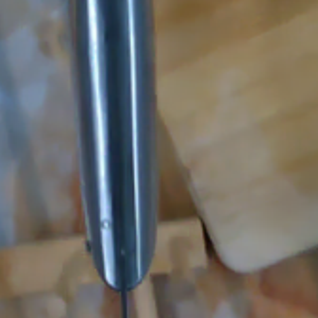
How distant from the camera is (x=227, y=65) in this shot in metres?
0.38

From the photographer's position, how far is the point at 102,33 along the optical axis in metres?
0.15

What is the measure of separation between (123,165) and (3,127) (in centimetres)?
24.5

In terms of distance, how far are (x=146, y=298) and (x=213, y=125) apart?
87 millimetres

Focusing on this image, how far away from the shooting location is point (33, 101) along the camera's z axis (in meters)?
0.40

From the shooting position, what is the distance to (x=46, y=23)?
393mm

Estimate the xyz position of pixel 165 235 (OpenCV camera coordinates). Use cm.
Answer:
(0.3, 3.4, 38.2)

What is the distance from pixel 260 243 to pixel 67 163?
0.10 m

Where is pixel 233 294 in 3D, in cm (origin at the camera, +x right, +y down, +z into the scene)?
(3.5, 6.3, 39.9)

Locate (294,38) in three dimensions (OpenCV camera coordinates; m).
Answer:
(0.060, -0.053, 0.378)

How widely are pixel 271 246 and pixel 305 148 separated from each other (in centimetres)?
4.6

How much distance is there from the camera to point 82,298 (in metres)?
0.40

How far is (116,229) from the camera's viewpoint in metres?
0.16

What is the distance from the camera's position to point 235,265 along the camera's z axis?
1.250ft

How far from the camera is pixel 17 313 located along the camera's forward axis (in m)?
0.40

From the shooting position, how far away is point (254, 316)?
40.0 centimetres

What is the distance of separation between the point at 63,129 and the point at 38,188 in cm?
3.0

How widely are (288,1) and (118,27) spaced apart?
0.775ft
